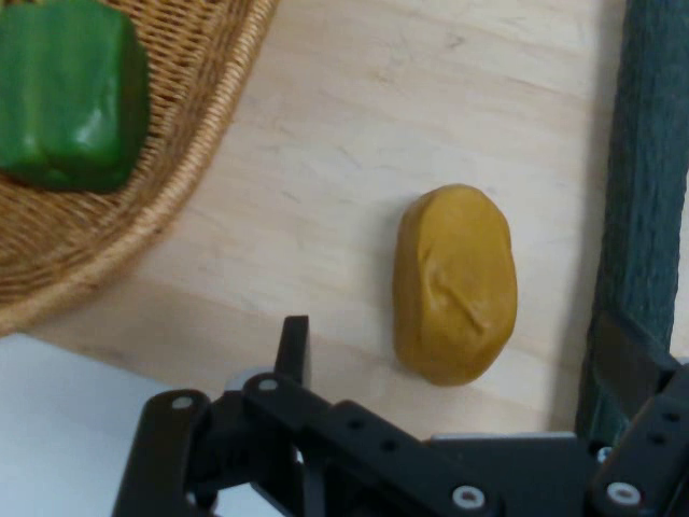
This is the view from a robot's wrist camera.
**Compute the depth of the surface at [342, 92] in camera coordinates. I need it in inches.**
Approximately 14.1in.

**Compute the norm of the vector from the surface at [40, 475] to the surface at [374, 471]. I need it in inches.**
My estimate is 10.1in.

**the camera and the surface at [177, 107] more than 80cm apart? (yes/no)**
no

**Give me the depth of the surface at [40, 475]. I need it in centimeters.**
Looks like 30.2cm.

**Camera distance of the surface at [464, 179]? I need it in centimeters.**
Depth: 34.7cm.

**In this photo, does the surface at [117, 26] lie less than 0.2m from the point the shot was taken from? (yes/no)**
no

